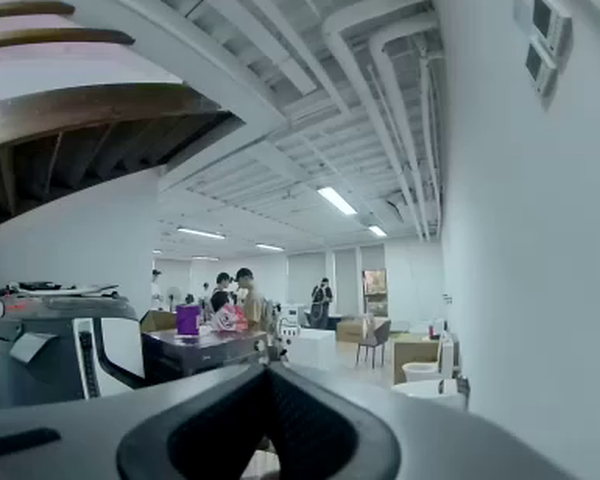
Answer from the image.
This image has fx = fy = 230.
1. For this image, determine the depth of pixel 162,53. In m, please. Number only.
0.94
2. Estimate the extra distance from the camera to pixel 351,148 compared with pixel 396,86. In m, please. Number only.
1.25
3. Is the camera closer to pixel 192,371 than to pixel 173,172? Return a boolean.
True
4. Depth-wise, which is further back, pixel 328,352 or pixel 112,267?
pixel 328,352
5. If you measured straight from pixel 162,53 to pixel 328,352 with a ruler, what would you get, in m? Number only.
4.27
